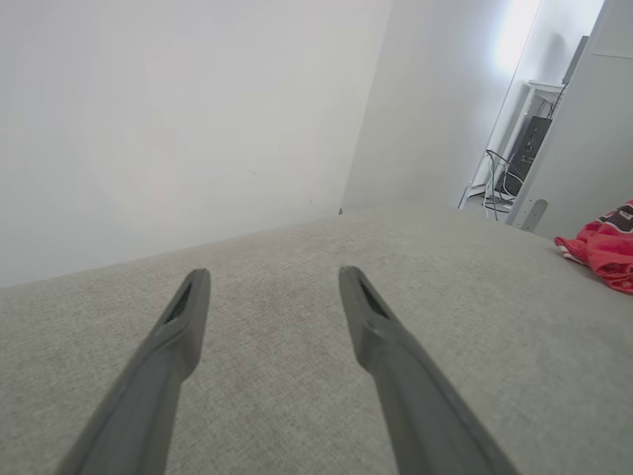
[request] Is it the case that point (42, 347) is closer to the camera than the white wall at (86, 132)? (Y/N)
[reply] Y
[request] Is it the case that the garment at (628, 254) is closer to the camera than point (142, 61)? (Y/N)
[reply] N
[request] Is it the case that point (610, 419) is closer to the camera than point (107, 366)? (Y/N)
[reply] N
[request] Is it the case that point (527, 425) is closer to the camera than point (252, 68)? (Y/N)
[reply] Y
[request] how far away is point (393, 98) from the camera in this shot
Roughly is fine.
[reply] 669 mm
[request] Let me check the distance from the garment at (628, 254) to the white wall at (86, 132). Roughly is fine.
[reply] 579 mm
